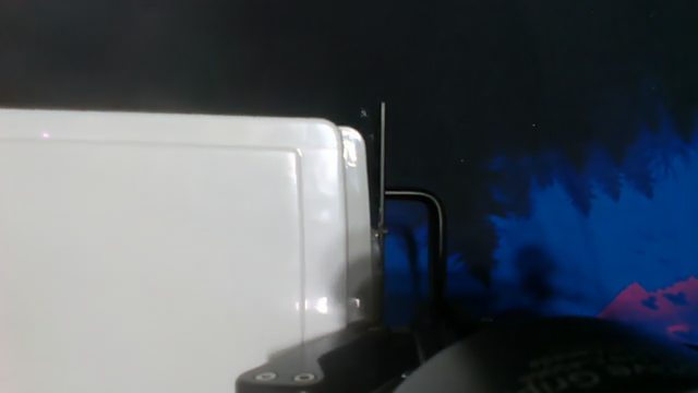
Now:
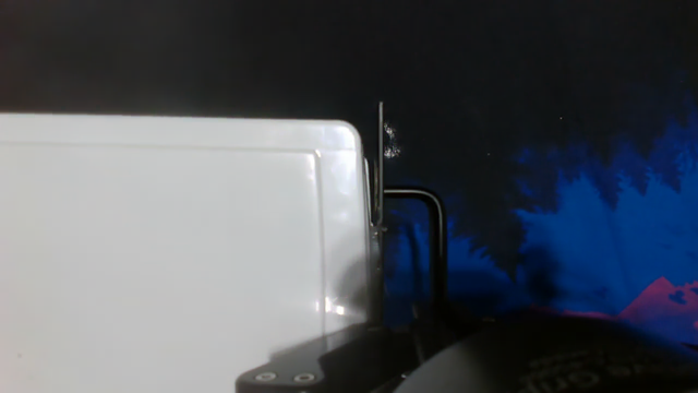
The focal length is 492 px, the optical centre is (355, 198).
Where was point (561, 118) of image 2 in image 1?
[533, 125]
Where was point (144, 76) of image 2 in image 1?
[120, 84]
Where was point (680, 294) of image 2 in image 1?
[652, 299]
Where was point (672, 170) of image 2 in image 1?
[644, 177]
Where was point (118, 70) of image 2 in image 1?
[94, 78]
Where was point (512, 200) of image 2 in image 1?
[485, 206]
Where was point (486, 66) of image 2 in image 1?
[460, 74]
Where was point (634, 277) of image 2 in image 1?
[607, 283]
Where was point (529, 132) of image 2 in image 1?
[502, 139]
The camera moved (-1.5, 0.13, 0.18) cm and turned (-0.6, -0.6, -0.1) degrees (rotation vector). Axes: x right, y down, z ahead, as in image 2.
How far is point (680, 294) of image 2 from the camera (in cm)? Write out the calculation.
Same point in image 1: (652, 299)
Lens distortion: small
Without the rotation = (652, 299) rotated by (0.6, 0.6, 0.1) degrees = (658, 295)
Parallax in x = 658 - 680 = -22 px
Pixels from centre = 658 - 355 = 303 px
Depth = (focal length * move right - pixels from centre * move ahead) / parallax = (492 * (-1.5) - 303 * 0.18) / (-22) = (-738 - 54.54) / (-22) = -792.54 / (-22) = 36.0 cm
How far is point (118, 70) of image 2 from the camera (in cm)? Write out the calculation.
Same point in image 1: (94, 78)
Lens distortion: small
Without the rotation = (94, 78) rotated by (0.6, 0.6, 0.1) degrees = (100, 73)
Parallax in x = 100 - 118 = -18 px
Pixels from centre = 100 - 355 = -255 px
Depth = (focal length * move right - pixels from centre * move ahead) / parallax = (492 * (-1.5) - (-255) * 0.18) / (-18) = (-738 - (-45.9)) / (-18) = -692.1 / (-18) = 38.5 cm
